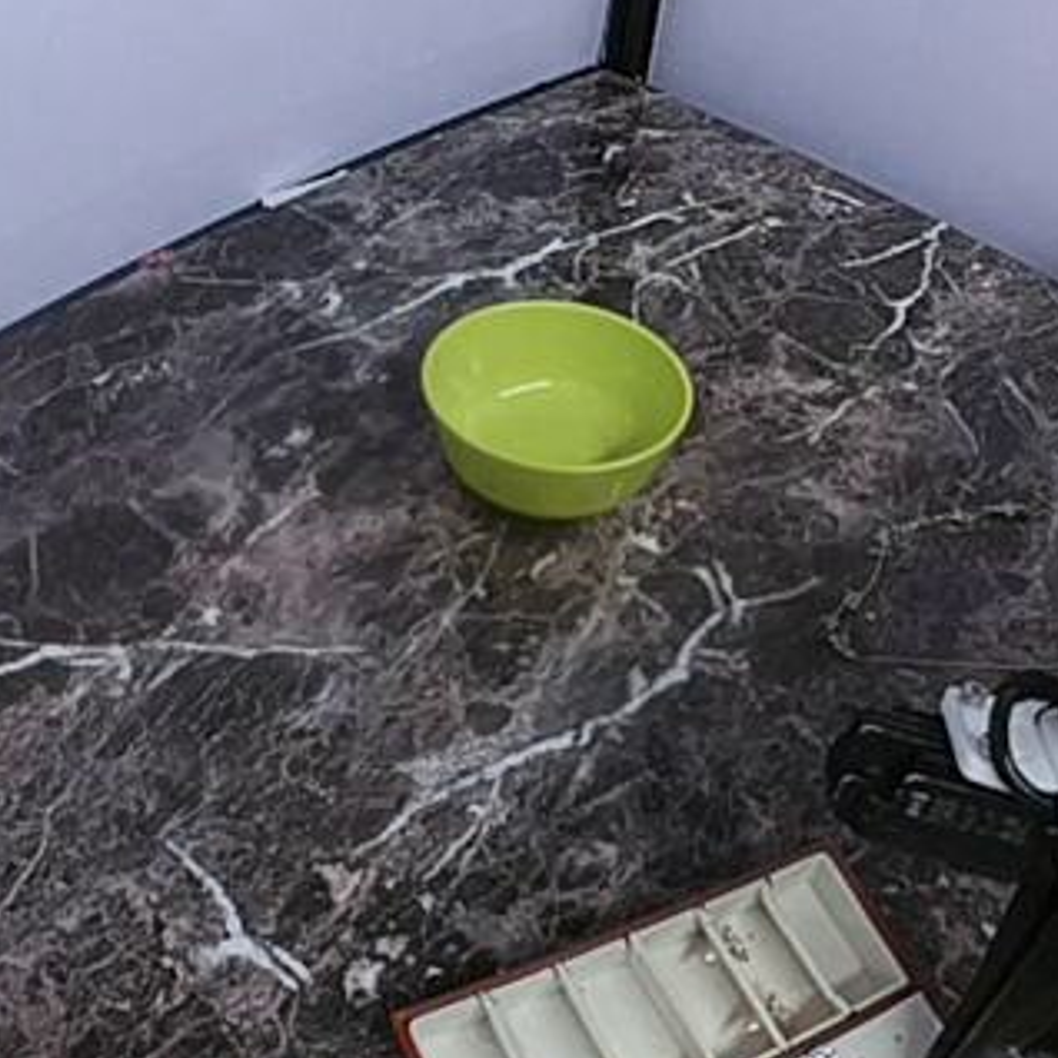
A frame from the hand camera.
Question: How wide does the hand have to open to take the bowl at x=560, y=400, in mm?
Answer: 110 millimetres.

Question: How far is the bowl at x=560, y=400 from me, looking through this camera, in mm?
Answer: 522 millimetres.

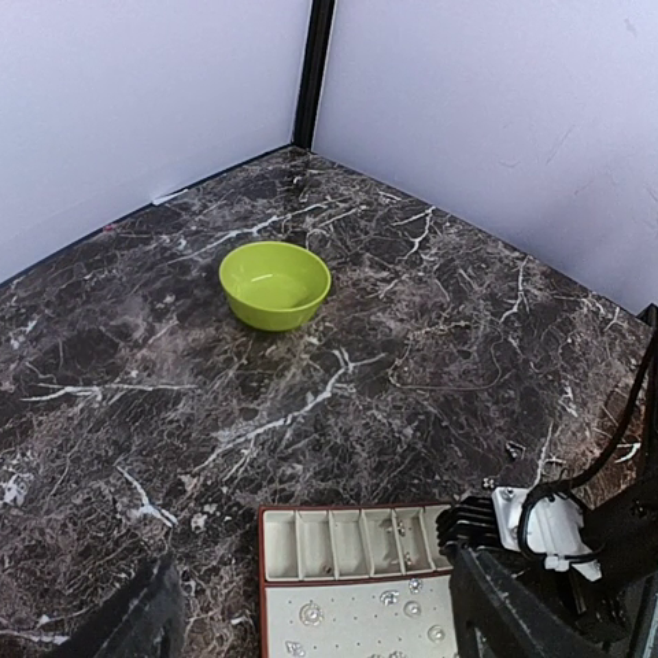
Question: How far is the bowl at x=274, y=281 from me, looking through this camera, in mm?
Answer: 521 millimetres.

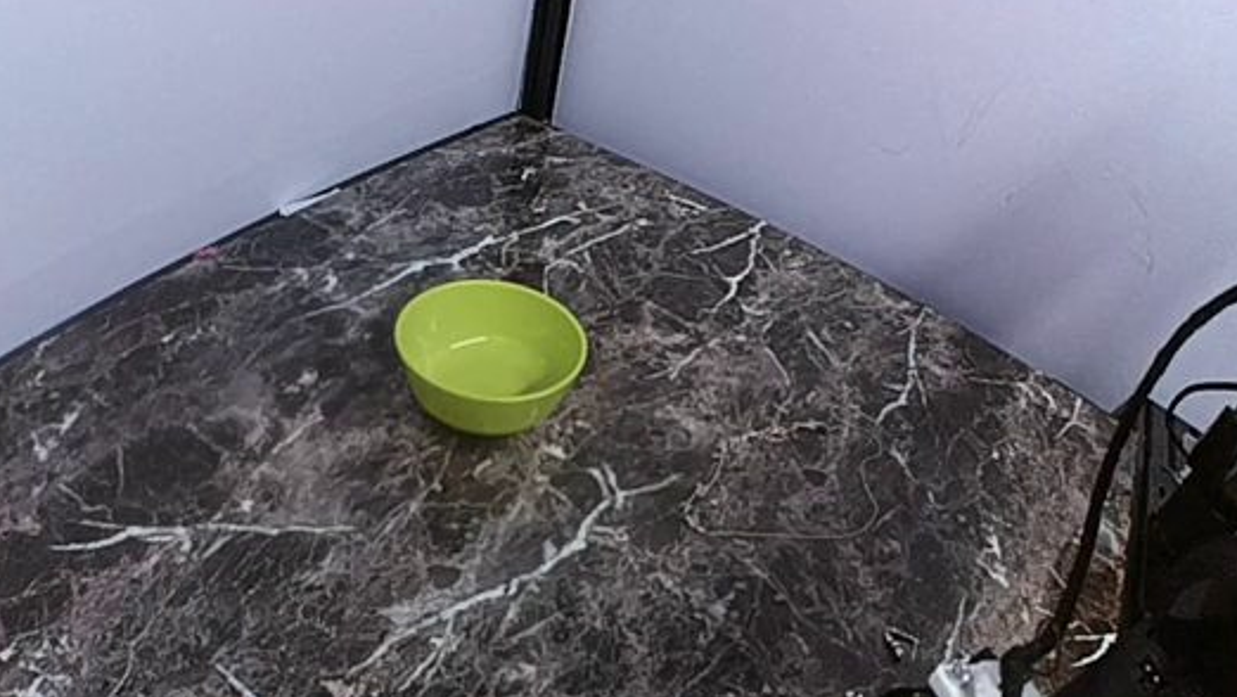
Question: How far is the bowl at x=496, y=354 from me, looking through this camera, in mm?
Answer: 523 millimetres.

